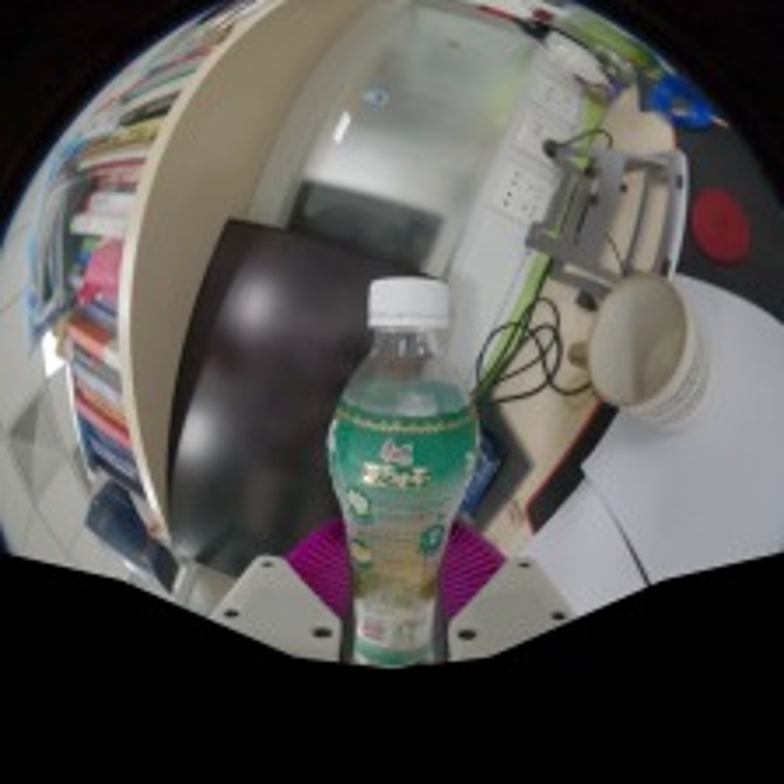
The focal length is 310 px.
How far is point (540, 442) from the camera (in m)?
0.34
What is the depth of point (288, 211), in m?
0.38
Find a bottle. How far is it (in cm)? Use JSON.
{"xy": [404, 435], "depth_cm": 9.3}
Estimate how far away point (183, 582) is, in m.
0.35
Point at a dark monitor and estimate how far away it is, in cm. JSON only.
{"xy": [278, 323], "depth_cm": 35.5}
